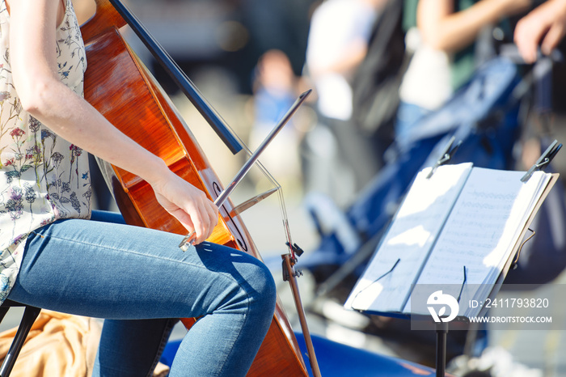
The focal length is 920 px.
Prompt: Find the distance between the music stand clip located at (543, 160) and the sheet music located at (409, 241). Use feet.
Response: 0.9

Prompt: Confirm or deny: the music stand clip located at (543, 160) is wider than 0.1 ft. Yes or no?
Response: no

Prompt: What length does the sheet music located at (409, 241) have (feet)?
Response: 0.9

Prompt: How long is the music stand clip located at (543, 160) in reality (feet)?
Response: 0.3

